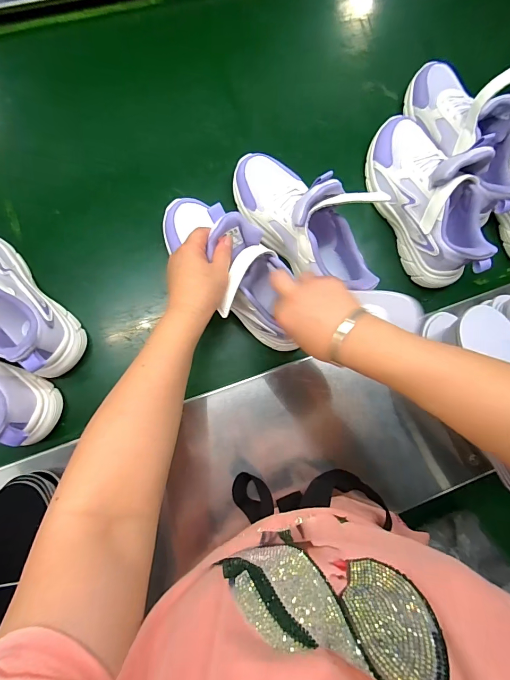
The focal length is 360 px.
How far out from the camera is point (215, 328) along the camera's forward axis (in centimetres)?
50.8

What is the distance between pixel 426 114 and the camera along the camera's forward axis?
51.3 cm

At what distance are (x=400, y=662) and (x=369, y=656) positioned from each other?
14 millimetres

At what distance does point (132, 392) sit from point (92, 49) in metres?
0.508

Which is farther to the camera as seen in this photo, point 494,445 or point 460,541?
point 460,541

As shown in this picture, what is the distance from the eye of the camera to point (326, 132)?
0.522m

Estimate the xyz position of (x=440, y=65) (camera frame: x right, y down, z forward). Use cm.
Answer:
(27.2, -40.2, 52.2)

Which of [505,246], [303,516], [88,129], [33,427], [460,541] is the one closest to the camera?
[303,516]

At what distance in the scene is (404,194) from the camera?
1.602 ft

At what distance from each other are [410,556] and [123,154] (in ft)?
1.813

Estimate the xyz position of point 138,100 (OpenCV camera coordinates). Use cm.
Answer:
(-16.5, -33.8, 50.3)

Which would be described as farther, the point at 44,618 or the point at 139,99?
the point at 139,99

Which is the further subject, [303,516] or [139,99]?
[139,99]

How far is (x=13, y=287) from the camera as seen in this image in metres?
0.390

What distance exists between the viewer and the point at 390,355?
0.300 m

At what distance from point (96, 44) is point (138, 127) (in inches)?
5.04

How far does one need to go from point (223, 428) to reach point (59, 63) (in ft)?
1.868

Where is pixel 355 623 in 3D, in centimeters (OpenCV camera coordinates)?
(5.4, 15.3, 19.2)

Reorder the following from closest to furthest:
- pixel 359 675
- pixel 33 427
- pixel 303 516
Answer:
pixel 359 675 < pixel 303 516 < pixel 33 427

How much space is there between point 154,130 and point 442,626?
59.7cm

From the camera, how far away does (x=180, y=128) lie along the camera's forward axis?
511 millimetres

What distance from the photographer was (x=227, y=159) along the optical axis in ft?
1.676

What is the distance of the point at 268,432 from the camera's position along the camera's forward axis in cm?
63.6
